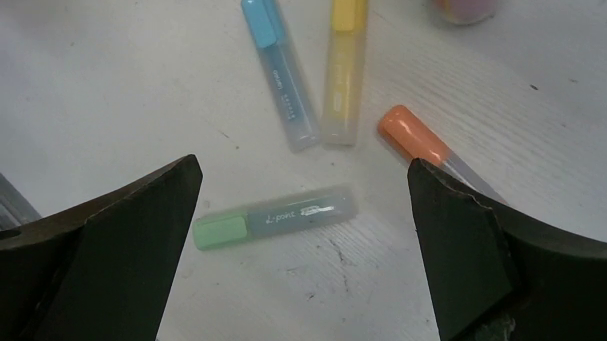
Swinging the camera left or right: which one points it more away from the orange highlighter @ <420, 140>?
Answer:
left
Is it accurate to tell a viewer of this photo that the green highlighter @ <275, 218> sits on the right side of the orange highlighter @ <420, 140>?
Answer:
no
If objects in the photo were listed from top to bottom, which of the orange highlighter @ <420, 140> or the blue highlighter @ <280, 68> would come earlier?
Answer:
the blue highlighter
